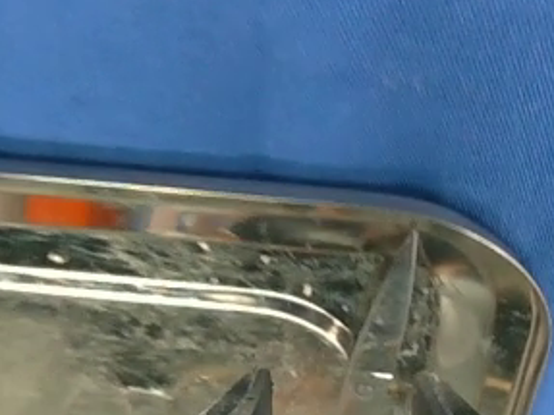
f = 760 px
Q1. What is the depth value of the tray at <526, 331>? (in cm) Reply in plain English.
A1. Relative to the camera, the tray at <526, 331> sits at a depth of 15.2 cm.

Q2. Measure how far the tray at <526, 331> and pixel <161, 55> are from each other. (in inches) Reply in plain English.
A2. The direct distance between the tray at <526, 331> and pixel <161, 55> works out to 3.5 in.

